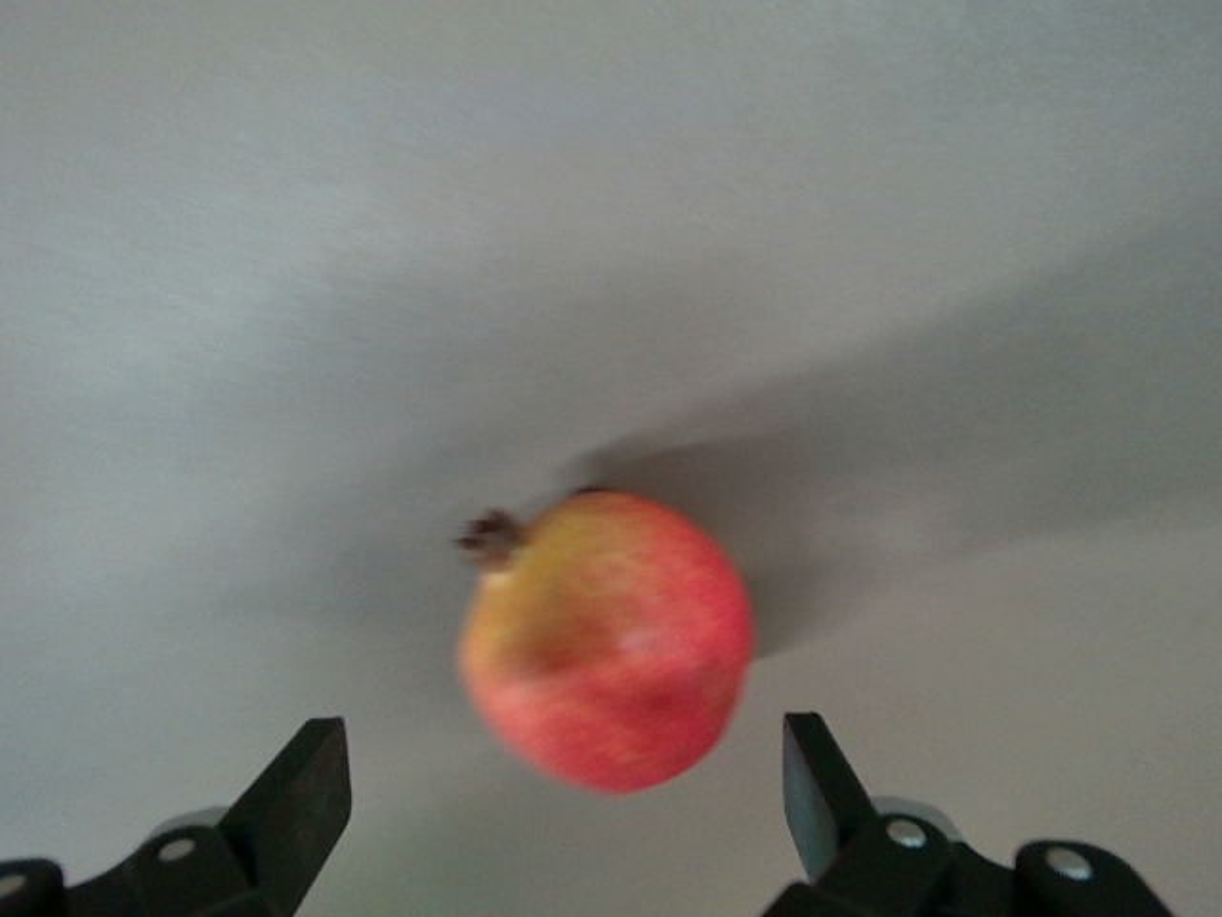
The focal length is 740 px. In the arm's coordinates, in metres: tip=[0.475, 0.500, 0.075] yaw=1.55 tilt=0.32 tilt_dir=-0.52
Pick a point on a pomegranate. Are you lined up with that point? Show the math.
Pomegranate: pixel (608, 640)
Where the gripper would land: (568, 724)
Error right in the image ~ 0.009 m
Error up in the image ~ 0.017 m
Image right, in the arm's axes = (cos(yaw), sin(yaw)) = (cos(1.55), sin(1.55)) = (0.021, 1.000)
Image up, in the arm's axes = (-sin(yaw), cos(yaw)) = (-1.000, 0.021)
Move = error right * image right + error up * image up = 0.009 * (0.021, 1.000) + 0.017 * (-1.000, 0.021) = (-0.017, 0.009) m
Target = tip + move = (0.475, 0.500) + (-0.017, 0.009) = (0.458, 0.509) m
Length of the move = sqrt((-0.017)**2 + 0.009**2) = 0.019 m
Lined up (within 0.02 m)? 0.019 < 0.02, so yes
